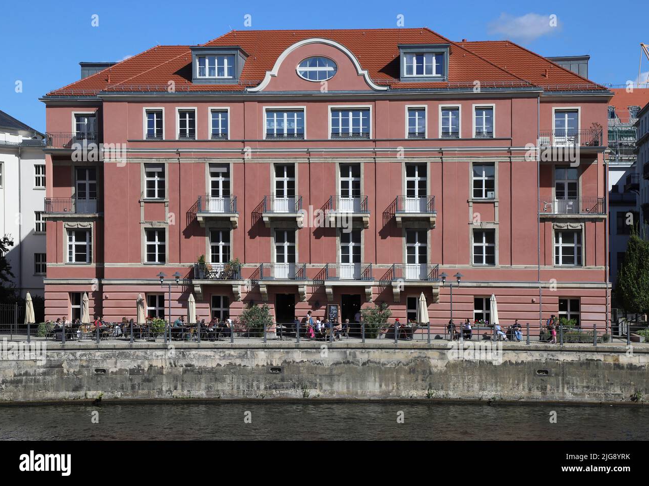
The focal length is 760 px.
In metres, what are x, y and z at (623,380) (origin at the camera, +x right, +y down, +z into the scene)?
(12.78, 5.86, 32.56)

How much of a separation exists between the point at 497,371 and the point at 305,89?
57.0ft

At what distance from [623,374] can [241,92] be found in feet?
75.5

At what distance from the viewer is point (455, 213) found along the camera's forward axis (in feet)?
129

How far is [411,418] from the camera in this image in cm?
3020

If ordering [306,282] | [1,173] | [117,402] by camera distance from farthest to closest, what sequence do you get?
[1,173], [306,282], [117,402]

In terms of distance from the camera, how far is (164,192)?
133ft

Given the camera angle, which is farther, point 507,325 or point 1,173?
point 1,173

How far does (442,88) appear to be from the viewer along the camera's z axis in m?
39.2

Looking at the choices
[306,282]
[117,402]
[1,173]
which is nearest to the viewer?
[117,402]

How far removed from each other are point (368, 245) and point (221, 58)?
12.9 m

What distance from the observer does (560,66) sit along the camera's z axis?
41.7 meters

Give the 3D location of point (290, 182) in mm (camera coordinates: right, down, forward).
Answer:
(-1775, -3187, 40313)

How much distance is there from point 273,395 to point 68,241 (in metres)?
15.9

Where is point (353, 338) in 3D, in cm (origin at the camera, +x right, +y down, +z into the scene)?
(136, 455, 3634)

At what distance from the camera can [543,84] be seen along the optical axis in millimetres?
40371

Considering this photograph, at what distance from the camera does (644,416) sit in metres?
30.4

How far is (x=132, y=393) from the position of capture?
1318 inches

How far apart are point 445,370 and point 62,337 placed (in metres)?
17.0

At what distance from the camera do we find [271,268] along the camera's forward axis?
39.8m

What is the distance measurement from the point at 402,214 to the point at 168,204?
1236 centimetres

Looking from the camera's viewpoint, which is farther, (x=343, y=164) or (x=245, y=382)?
(x=343, y=164)

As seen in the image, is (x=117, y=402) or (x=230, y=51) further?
(x=230, y=51)
